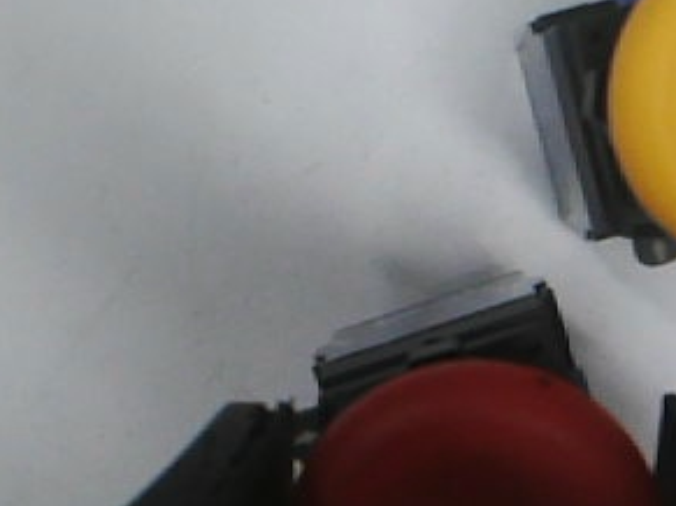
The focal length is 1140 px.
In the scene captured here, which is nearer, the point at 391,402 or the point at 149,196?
the point at 391,402

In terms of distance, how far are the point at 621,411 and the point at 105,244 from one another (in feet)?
0.312

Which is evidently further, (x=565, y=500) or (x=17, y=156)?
(x=17, y=156)

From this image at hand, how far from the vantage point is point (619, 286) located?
0.200 m

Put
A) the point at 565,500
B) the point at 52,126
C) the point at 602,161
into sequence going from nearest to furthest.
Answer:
the point at 565,500 → the point at 602,161 → the point at 52,126

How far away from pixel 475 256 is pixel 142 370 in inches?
2.37

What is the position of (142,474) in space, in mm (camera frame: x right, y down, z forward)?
(-33, 38, 203)

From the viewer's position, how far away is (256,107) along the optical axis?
19.7cm

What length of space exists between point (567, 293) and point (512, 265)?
1.1 cm

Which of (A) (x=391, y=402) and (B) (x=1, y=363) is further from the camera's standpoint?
(B) (x=1, y=363)

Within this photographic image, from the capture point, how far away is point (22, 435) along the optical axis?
20.2cm

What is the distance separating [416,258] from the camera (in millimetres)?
200

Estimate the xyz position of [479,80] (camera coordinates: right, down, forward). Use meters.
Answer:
(0.025, -0.030, 0.197)

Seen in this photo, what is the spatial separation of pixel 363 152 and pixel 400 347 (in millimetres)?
49

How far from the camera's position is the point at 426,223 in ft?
0.653

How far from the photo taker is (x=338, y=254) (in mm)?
200

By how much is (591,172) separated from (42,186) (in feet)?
0.302

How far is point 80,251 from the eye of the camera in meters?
0.199

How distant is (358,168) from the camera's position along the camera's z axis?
198 mm

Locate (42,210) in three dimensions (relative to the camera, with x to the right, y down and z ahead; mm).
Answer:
(-49, -7, 199)

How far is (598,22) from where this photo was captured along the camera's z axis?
160 mm

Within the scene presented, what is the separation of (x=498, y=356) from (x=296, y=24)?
0.072 metres

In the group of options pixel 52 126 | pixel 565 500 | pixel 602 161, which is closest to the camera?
pixel 565 500
